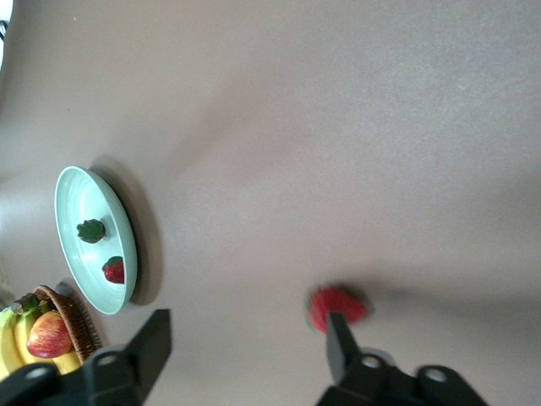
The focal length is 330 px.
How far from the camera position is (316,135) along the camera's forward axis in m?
0.218

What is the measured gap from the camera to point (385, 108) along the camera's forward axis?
187 millimetres

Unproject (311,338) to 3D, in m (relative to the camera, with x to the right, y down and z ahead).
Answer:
(0.030, 0.105, 0.256)

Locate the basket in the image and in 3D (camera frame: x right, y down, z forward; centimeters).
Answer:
(72, 326), at (-34.1, 20.7, 55.1)

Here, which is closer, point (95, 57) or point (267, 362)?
point (267, 362)

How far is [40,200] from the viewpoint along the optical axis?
598 millimetres

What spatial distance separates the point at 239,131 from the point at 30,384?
20.3 cm

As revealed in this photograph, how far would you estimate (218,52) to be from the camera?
0.257 m

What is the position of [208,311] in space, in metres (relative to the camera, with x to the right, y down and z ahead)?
(-0.066, 0.110, 0.335)

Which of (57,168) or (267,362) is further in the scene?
(57,168)

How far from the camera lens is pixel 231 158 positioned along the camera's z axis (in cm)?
27.2

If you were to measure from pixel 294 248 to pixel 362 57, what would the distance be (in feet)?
0.451

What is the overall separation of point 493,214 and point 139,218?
0.348 metres

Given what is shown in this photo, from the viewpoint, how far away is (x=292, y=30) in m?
0.214

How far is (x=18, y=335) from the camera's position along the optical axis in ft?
1.927

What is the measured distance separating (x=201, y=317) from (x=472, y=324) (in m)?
0.255

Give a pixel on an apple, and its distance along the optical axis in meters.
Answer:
(49, 335), 0.540 meters

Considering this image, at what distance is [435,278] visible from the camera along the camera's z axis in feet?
0.616

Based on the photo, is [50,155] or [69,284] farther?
[69,284]
